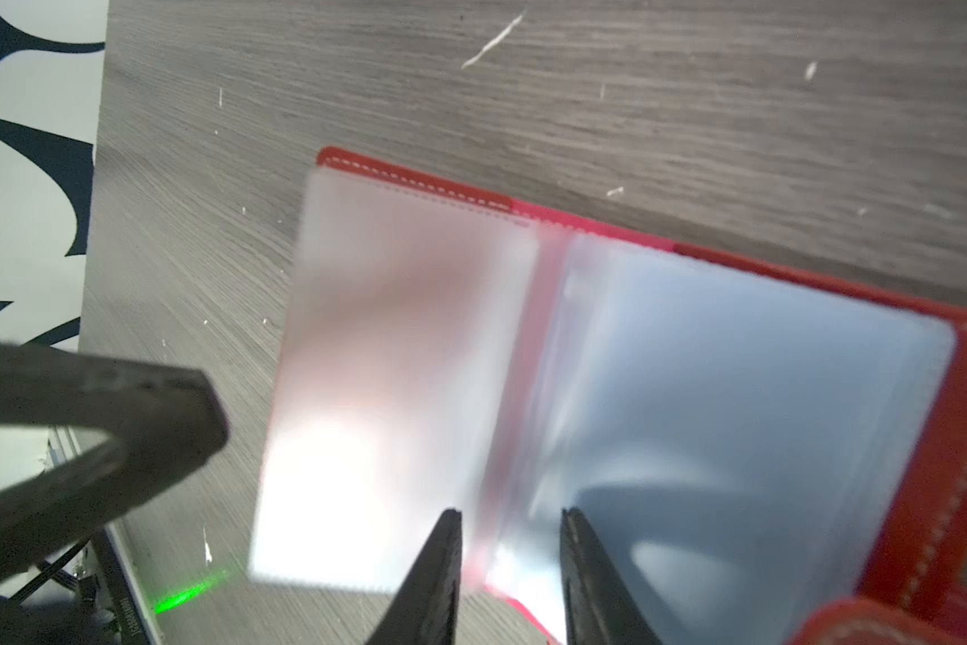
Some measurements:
[INFO] fingertips to the card holder near [959, 437]: 0.087 m
